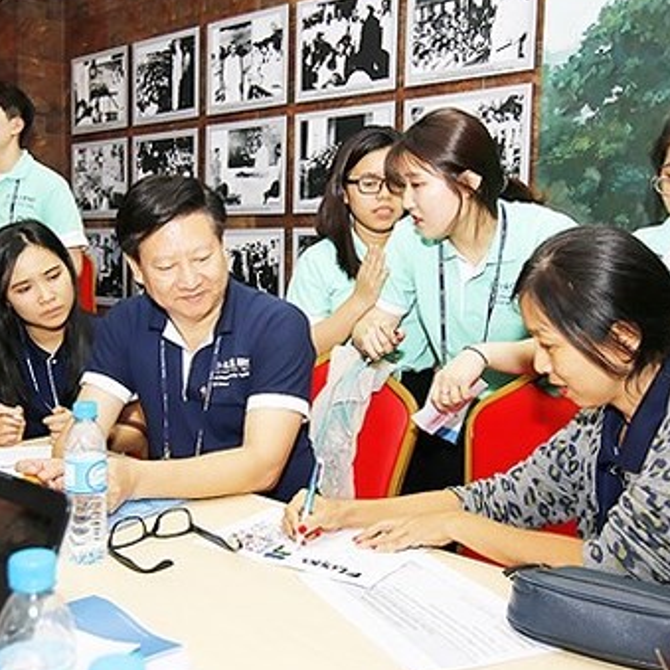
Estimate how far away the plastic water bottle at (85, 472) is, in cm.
137.7
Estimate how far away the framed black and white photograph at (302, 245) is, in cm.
369.7
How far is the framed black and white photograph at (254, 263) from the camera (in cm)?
386.7
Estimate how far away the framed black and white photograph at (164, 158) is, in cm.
427.7
